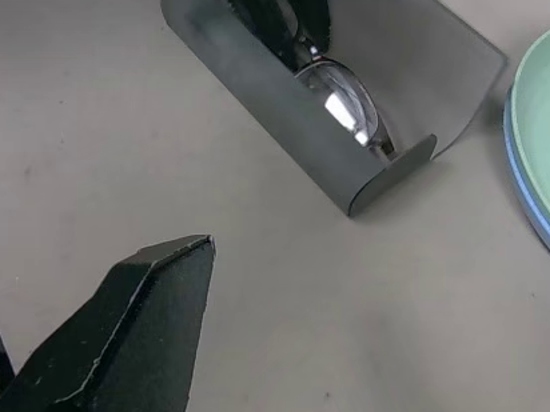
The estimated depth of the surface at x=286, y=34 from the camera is 0.253 metres.
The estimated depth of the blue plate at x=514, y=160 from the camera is 0.227 metres.
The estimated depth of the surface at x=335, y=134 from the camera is 0.227 metres.
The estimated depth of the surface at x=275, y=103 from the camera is 0.239 metres.
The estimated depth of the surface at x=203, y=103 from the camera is 0.254 metres.
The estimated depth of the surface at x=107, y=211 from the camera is 0.224 metres.
